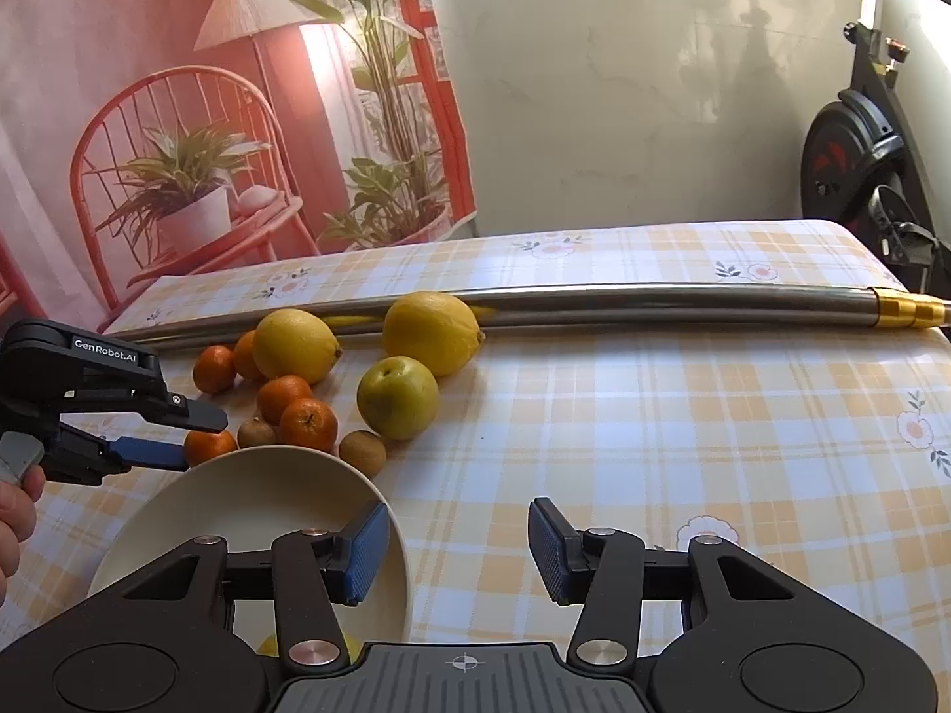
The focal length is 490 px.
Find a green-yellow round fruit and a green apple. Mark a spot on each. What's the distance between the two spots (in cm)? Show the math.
Green-yellow round fruit: at (432, 329), depth ≈ 29.1 cm
Green apple: at (399, 387), depth ≈ 26.3 cm
Difference across the image ≈ 3.9 cm
Depth difference = 29.1 − 26.3 = 2.8 cm
Distance = √(difference across the image² + depth difference²) = √(3.9² + 2.8²) = 4.8 cm
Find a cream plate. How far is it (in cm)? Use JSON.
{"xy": [250, 497], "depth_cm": 26.2}
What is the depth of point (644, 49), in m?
0.982
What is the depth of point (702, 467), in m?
0.227
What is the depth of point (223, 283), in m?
0.543
